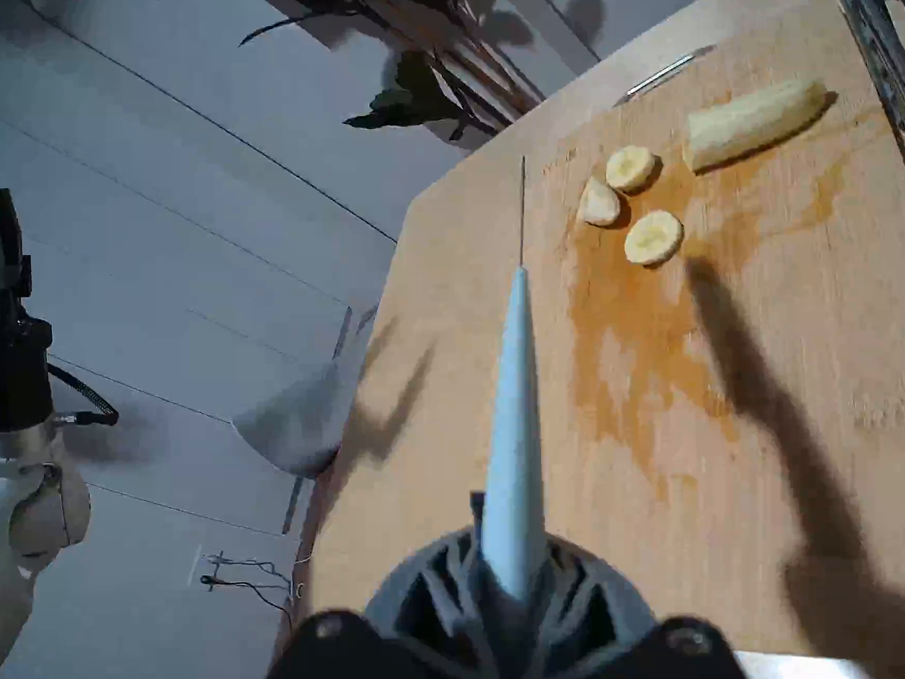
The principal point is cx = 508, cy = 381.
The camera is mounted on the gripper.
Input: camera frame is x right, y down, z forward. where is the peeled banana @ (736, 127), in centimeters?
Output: (11.8, -13.5, 24.9)
